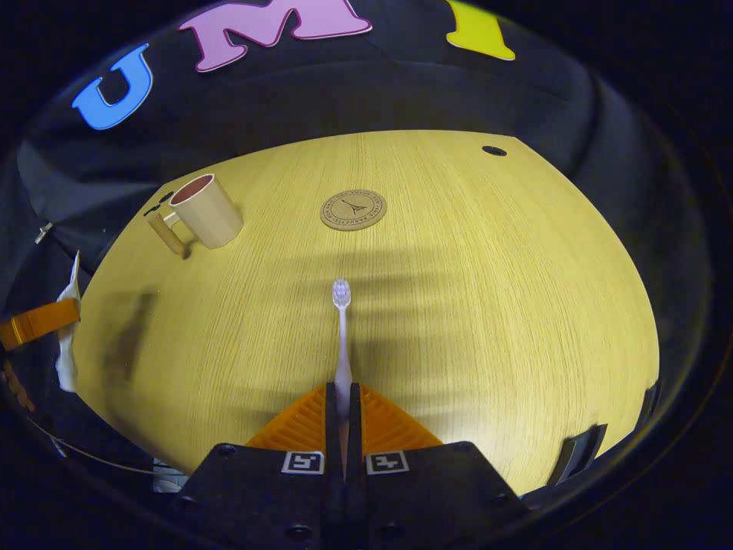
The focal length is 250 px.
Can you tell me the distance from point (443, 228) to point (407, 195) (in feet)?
0.281

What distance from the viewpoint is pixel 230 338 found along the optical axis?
0.727 ft

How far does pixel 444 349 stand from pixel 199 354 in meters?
0.252

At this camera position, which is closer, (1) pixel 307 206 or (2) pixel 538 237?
(2) pixel 538 237

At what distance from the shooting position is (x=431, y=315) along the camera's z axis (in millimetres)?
218

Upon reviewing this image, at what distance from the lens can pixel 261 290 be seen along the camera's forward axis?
0.843 ft

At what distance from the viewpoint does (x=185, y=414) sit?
16.5 cm

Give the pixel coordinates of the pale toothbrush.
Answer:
(341, 336)

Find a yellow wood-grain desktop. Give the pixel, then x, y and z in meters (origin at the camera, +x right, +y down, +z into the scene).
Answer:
(492, 290), at (0.129, 0.017, 0.226)

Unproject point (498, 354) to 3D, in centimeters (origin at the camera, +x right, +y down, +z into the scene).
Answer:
(12.1, 7.7, 18.7)

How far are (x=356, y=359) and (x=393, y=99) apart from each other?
1.831ft

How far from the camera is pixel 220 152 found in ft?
1.617

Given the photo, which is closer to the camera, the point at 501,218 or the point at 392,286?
the point at 392,286

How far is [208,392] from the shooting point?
7.25 inches

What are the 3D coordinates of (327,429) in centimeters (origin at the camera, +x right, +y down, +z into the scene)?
(-1.3, 6.9, 7.8)

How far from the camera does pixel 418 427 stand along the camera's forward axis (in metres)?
0.081

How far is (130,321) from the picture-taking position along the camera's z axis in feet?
0.801

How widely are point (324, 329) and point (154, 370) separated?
23.4cm
